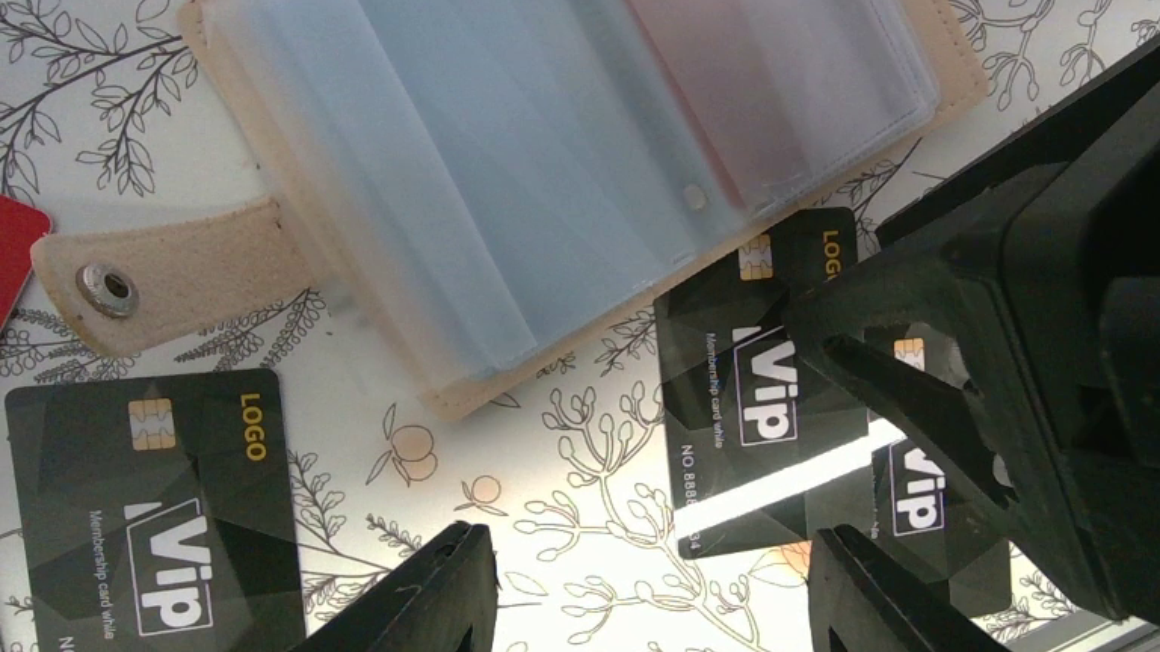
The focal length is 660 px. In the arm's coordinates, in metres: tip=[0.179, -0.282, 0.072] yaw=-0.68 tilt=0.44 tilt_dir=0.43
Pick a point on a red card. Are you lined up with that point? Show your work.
Red card: at (24, 224)
Going straight down, the gripper lands at: (600, 453)
Error right in the image ≈ -0.120 m
Error up in the image ≈ 0.055 m
Image right, in the arm's axes = (cos(yaw), sin(yaw)) = (cos(-0.68), sin(-0.68)) = (0.778, -0.629)
Image up, in the arm's axes = (-sin(yaw), cos(yaw)) = (0.629, 0.778)
Move = error right × image right + error up × image up = -0.120 × (0.778, -0.629) + 0.055 × (0.629, 0.778) = (-0.059, 0.118) m
Goal = tip + move = (0.179, -0.282) + (-0.059, 0.118) = (0.120, -0.164) m
Length of the move = √((-0.059)² + 0.118²) = 0.132 m
Lined up (within 0.02 m)? 0.132 ≥ 0.02, so no
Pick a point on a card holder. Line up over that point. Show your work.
Card holder: at (535, 129)
Going straight down, the gripper lands at: (600, 453)
Error right in the image ≈ -0.015 m
Error up in the image ≈ 0.076 m
Image right, in the arm's axes = (cos(yaw), sin(yaw)) = (cos(-0.68), sin(-0.68)) = (0.778, -0.629)
Image up, in the arm's axes = (-sin(yaw), cos(yaw)) = (0.629, 0.778)
Move = error right × image right + error up × image up = -0.015 × (0.778, -0.629) + 0.076 × (0.629, 0.778) = (0.036, 0.069) m
Goal = tip + move = (0.179, -0.282) + (0.036, 0.069) = (0.215, -0.213) m
Length of the move = √(0.036² + 0.069²) = 0.078 m
Already lined up (within 0.02 m)? 0.078 ≥ 0.02, so no
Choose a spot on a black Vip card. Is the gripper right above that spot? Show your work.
Black Vip card: at (148, 455)
Going straight down, the gripper lands at: (600, 453)
Error right in the image ≈ -0.100 m
Error up in the image ≈ 0.005 m
Image right, in the arm's axes = (cos(yaw), sin(yaw)) = (cos(-0.68), sin(-0.68)) = (0.778, -0.629)
Image up, in the arm's axes = (-sin(yaw), cos(yaw)) = (0.629, 0.778)
Move = error right × image right + error up × image up = -0.100 × (0.778, -0.629) + 0.005 × (0.629, 0.778) = (-0.075, 0.067) m
Goal = tip + move = (0.179, -0.282) + (-0.075, 0.067) = (0.104, -0.215) m
Length of the move = √((-0.075)² + 0.067²) = 0.101 m
Lined up (within 0.02 m)? 0.101 ≥ 0.02, so no
